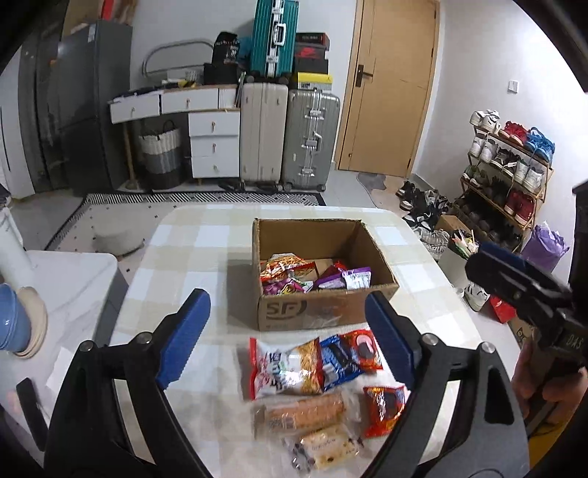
**Question:** Is point <396, 229> less than 1 meter away from where the picture was taken? Return a boolean.
**Answer:** true

**Question:** How far into the scene is point <383, 156>, counting from the camera?
**Answer:** about 2.40 meters

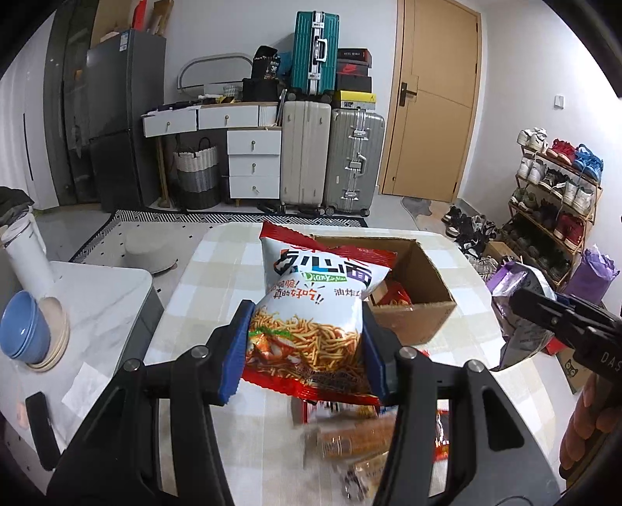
**Question:** Is point <406, 153> less than 1 meter away from where the picture was taken? Return a boolean.
**Answer:** false

**Question:** How far into the scene is point <141, 254>, counting from the camera?
**Answer:** about 1.28 meters

